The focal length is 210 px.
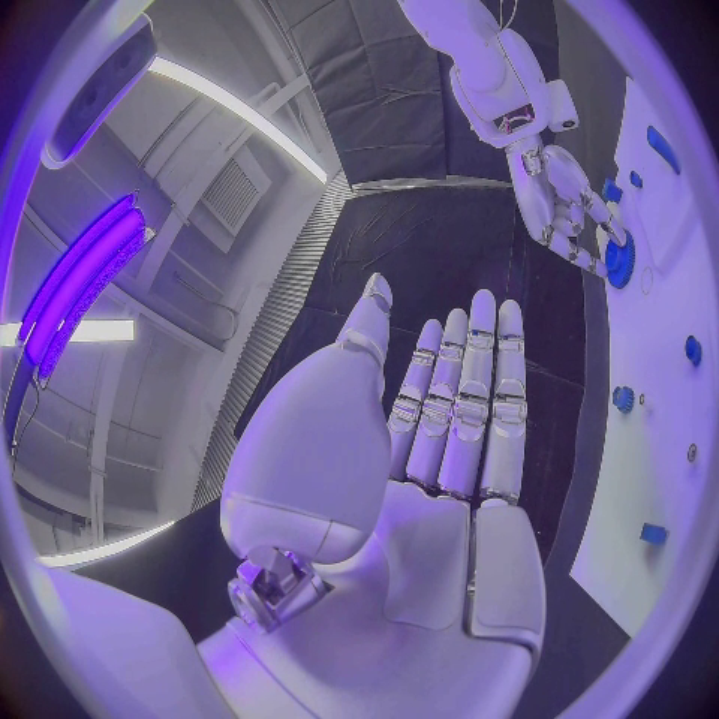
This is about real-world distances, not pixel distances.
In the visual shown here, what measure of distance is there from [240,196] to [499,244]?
224.0 centimetres

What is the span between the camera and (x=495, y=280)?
704 millimetres

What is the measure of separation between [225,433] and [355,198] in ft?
5.470

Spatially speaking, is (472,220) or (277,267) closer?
(472,220)

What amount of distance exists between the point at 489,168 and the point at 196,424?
2477mm

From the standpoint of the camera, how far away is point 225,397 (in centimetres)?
135.8

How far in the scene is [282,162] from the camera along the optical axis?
189.2 centimetres

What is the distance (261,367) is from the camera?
4.085 feet

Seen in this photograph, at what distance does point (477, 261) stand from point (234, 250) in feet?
6.639

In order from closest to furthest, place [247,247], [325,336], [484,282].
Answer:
[484,282] → [325,336] → [247,247]

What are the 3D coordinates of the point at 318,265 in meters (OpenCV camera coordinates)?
(-0.302, -0.511, 1.299)

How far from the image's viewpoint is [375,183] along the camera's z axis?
1218 millimetres

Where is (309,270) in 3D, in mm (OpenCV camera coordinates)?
(-376, -506, 1346)

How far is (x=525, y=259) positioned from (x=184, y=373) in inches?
89.71

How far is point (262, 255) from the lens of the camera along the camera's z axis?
5.683 ft

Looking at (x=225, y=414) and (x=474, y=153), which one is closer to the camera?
(x=474, y=153)

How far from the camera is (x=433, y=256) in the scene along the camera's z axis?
0.878m

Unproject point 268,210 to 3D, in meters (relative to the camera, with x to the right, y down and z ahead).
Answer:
(-1.006, -1.284, 1.819)

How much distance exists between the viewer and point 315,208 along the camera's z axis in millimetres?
1704

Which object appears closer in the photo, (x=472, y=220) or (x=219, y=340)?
(x=472, y=220)

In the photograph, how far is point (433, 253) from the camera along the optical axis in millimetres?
883

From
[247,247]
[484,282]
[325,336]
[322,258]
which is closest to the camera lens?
[484,282]

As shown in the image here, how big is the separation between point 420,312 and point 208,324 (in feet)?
5.695
